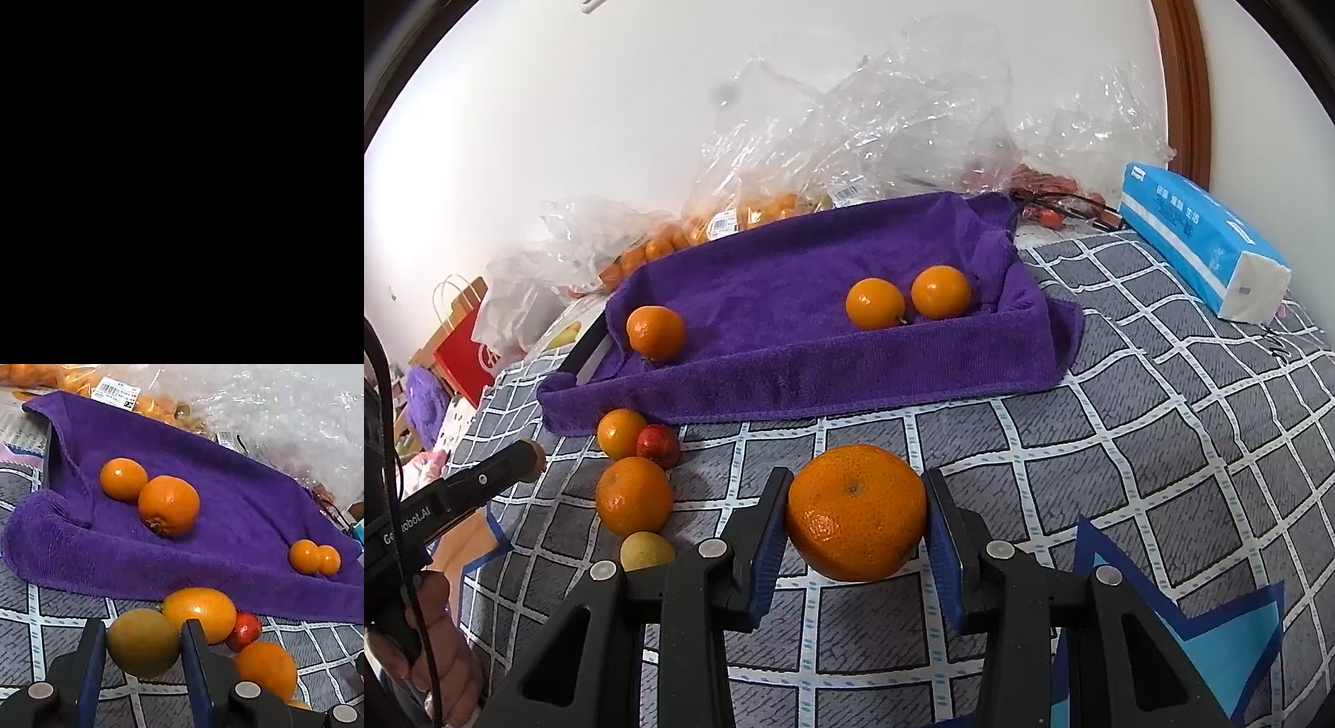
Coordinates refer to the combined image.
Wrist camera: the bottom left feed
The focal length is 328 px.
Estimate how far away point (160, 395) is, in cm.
39.4
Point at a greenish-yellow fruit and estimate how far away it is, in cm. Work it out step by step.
Pixel: (142, 643)
Edge pixels: (119, 668), (168, 618)
Apparent span = √((168 - 119)² + (668 - 618)²) = 70 px
True span ≈ 2.5 cm
Distance = focal length × true span / apparent span = 328 × 2.5 / 70 = 11.7 cm
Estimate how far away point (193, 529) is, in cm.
26.2
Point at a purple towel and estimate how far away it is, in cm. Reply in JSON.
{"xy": [232, 506], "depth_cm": 33.1}
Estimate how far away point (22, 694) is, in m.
0.071
